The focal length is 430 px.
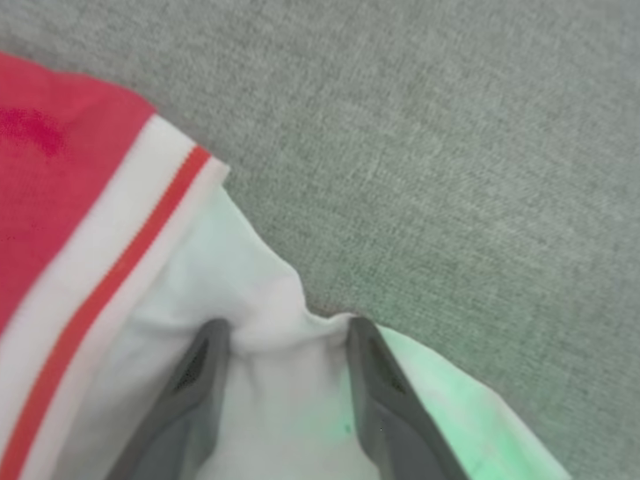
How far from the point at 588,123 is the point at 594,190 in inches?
0.79

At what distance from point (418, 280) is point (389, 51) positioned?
62 mm

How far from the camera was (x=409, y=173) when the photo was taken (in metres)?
0.12

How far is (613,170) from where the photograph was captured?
0.14m

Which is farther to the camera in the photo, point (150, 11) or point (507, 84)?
point (507, 84)

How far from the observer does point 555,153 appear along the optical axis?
0.13 meters

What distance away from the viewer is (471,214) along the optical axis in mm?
125

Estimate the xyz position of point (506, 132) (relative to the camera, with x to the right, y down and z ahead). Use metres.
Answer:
(0.053, -0.031, 0.130)

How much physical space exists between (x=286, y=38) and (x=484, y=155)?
0.207ft

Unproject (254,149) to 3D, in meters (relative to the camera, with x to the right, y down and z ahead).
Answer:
(-0.016, -0.022, 0.108)

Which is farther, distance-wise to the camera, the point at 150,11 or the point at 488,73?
the point at 488,73

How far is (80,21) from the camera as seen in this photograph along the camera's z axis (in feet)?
0.32

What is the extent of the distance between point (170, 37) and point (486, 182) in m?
0.09

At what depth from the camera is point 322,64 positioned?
0.377 feet

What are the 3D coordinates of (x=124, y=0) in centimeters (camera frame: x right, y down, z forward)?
(-4.7, -5.8, 10.2)

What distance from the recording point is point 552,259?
0.434ft

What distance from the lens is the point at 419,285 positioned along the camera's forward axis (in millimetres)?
119

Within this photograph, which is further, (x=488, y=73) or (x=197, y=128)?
(x=488, y=73)

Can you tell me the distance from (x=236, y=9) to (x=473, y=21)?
0.07 meters

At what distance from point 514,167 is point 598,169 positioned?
2.8 cm

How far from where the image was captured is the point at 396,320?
0.384 ft
